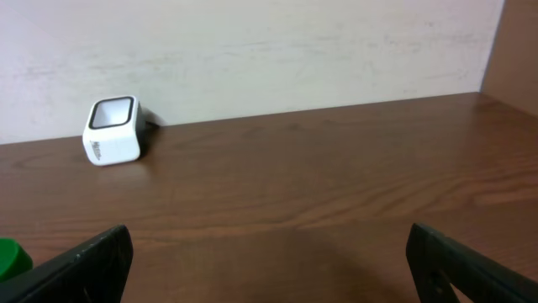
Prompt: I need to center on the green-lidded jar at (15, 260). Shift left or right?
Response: left

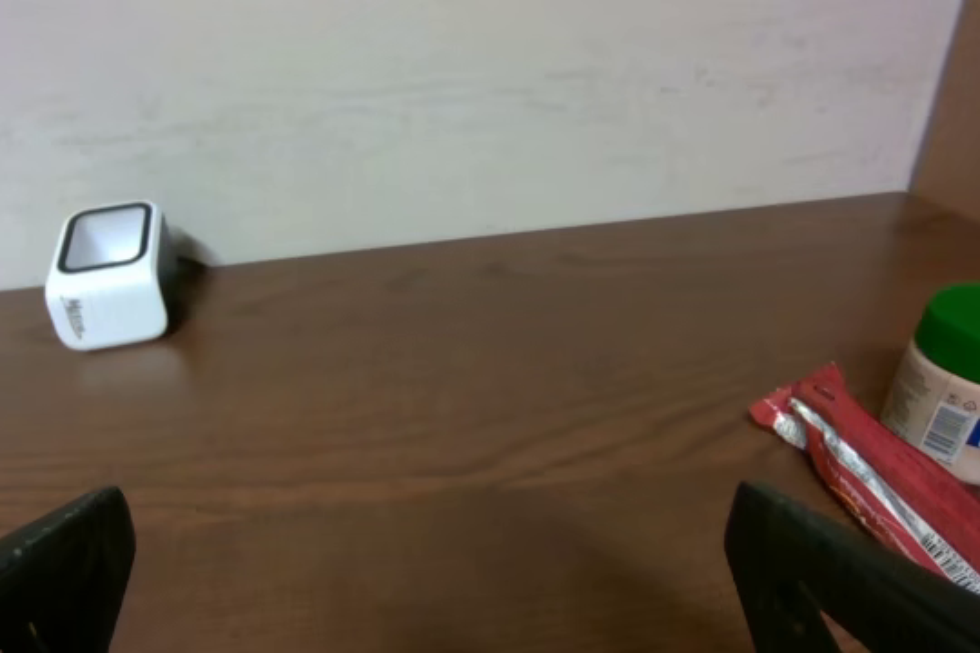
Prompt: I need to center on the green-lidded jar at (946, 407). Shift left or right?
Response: right

